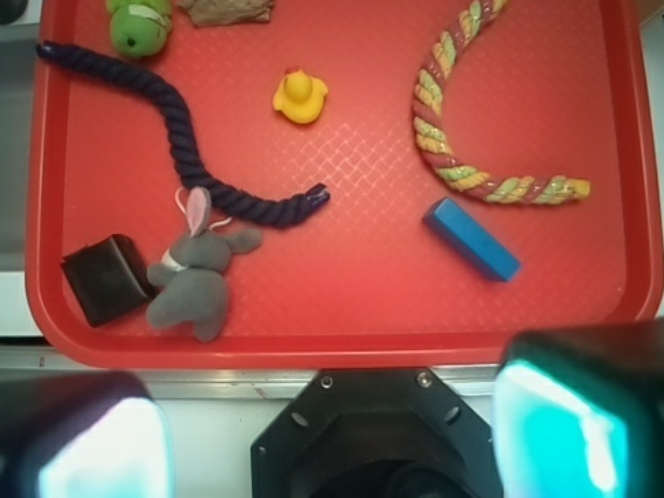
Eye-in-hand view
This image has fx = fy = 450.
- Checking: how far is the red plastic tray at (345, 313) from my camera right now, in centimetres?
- Its depth is about 29.0 cm.
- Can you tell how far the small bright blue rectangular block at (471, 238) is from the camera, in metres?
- About 0.271 m.
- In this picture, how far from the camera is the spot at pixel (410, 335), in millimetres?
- I'd say 288 mm.
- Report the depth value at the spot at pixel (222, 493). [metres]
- That's 0.282 m.
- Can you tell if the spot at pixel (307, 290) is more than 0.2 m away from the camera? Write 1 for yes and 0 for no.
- 1
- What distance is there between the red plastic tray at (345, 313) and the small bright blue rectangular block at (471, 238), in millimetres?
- Estimated: 91 mm.
